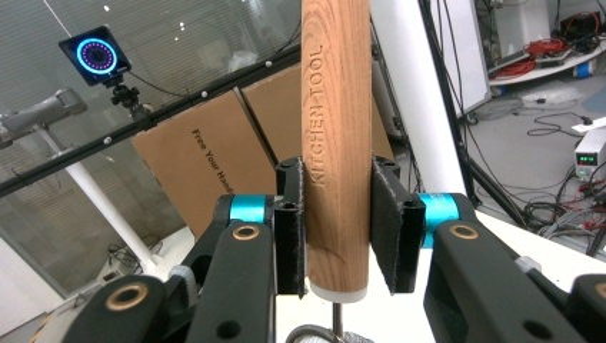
Q: Tell me how far into the scene pixel x=129, y=39 sits, measured from the camera. Report lengths in meters.
A: 2.09
Q: Tell me how far into the scene pixel x=197, y=46 sits, measured from the camera. Report lengths in meters.
A: 2.23
Q: Tell me how far into the scene pixel x=239, y=63 sits, measured from the camera. Report lengths in meters.
A: 2.27
Q: Tell me how far into the scene pixel x=153, y=265 sits, measured from the camera. Report lengths in meters.
A: 2.03
